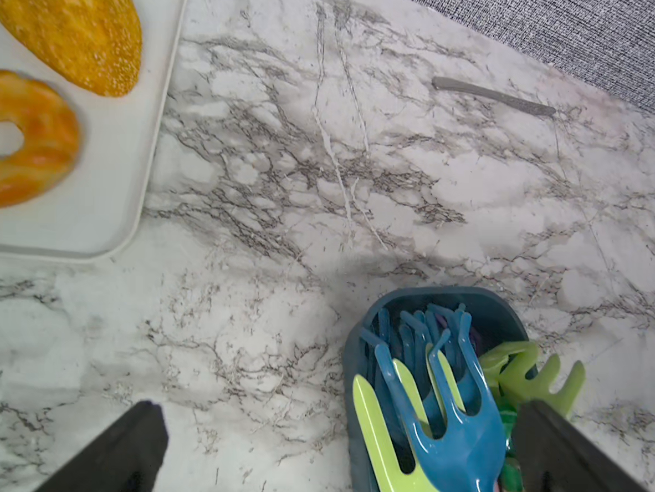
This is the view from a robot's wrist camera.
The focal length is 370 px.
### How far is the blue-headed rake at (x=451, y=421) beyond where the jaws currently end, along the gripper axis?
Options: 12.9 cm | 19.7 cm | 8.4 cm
8.4 cm

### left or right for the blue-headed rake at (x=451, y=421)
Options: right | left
right

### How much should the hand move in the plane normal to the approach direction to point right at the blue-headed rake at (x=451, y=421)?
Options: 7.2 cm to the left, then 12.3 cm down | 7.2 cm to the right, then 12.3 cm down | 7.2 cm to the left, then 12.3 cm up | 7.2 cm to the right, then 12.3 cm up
7.2 cm to the right, then 12.3 cm down

